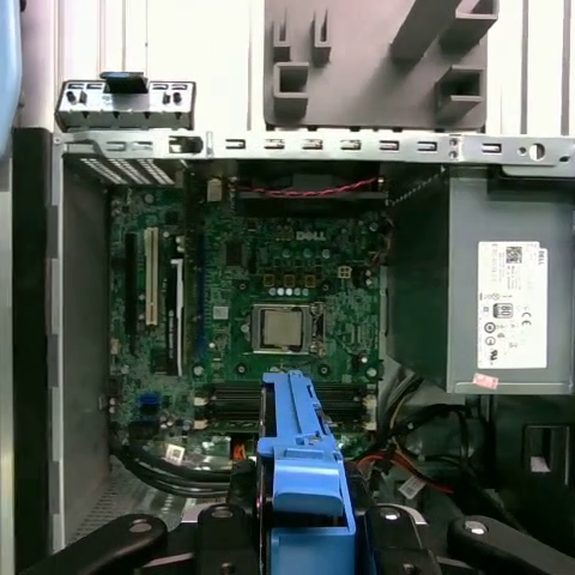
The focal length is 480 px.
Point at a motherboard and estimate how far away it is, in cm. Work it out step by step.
Position in the image: (229, 296)
Endpoints: (111, 309), (380, 310)
Span in the image = sqrt((380 - 111)**2 + (310 - 309)**2) = 269 px
Actual span ~ 24.4 cm
Depth = focal length * actual span / span in the image = 480 * 24.4 / 269 = 43.5 cm
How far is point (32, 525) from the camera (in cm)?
27.4
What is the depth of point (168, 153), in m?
0.270
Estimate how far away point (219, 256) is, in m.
0.427
